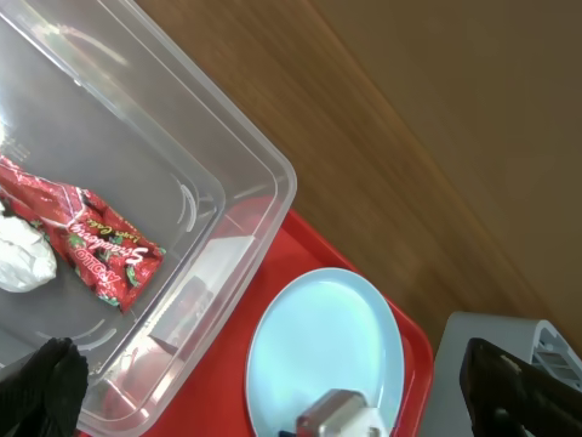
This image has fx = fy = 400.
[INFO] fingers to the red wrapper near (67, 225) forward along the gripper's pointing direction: 16 cm
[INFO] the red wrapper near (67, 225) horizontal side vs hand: left
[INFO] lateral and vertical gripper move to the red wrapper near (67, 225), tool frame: 14 cm to the left, 5 cm down
